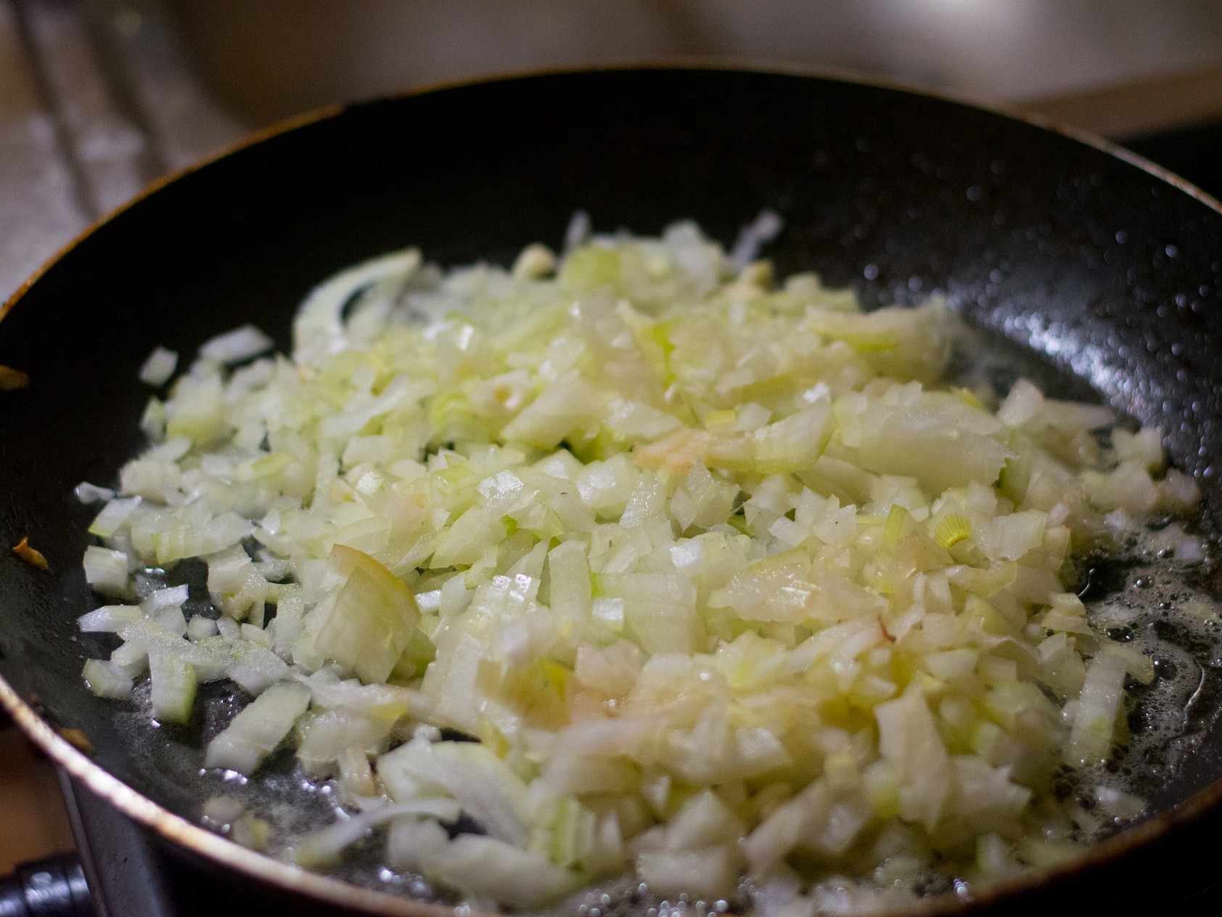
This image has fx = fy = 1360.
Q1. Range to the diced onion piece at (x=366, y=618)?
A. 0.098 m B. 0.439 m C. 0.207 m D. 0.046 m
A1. C.

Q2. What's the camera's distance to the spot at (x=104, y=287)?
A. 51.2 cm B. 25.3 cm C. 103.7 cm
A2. B.

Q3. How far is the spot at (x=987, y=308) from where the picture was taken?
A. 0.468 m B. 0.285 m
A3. B.

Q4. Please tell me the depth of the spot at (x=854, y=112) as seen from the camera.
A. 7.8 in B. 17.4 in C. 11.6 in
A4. C.

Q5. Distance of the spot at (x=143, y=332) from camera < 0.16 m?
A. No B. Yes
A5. A.

